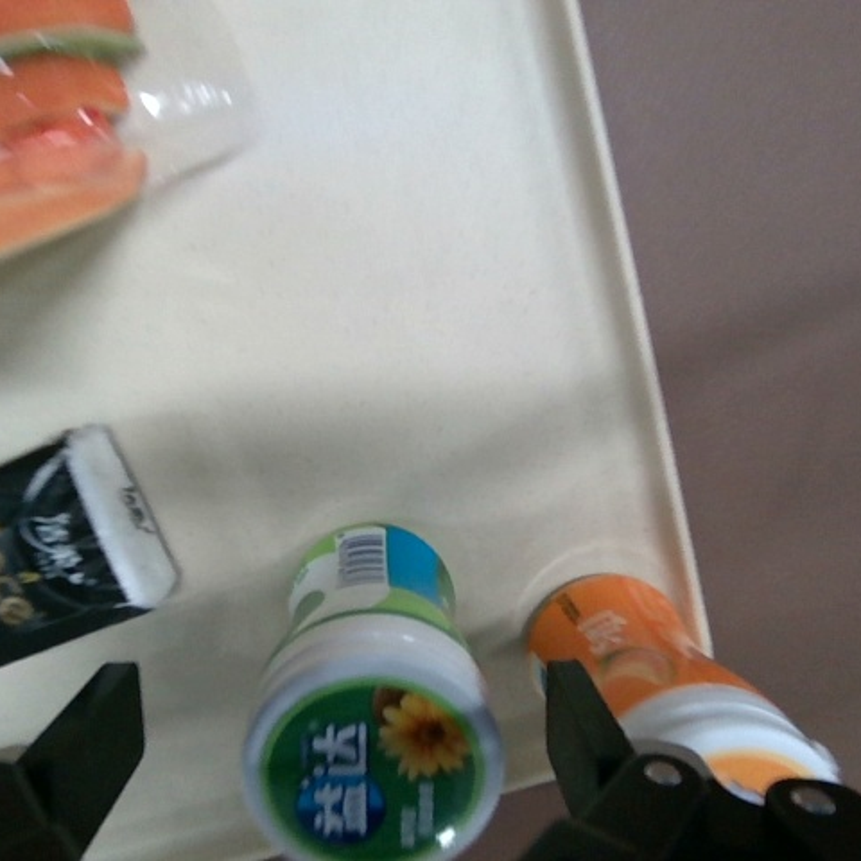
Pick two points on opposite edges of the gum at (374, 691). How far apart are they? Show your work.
Actual size ≈ 4.6 cm
Opposite edges: (262, 691), (485, 691)
Apparent size = 485 − 262 = 223 px
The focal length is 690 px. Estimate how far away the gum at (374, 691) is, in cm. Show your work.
Depth = focal length × actual size ÷ apparent size = 690 × 4.6 ÷ 223 = 14.2 cm
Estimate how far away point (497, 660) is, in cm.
22.6
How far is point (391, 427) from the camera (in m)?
0.21
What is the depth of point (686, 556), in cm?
21.9
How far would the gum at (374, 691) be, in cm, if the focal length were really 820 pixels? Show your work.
Depth = focal length × actual size ÷ apparent size = 820 × 4.6 ÷ 223 = 16.9 cm
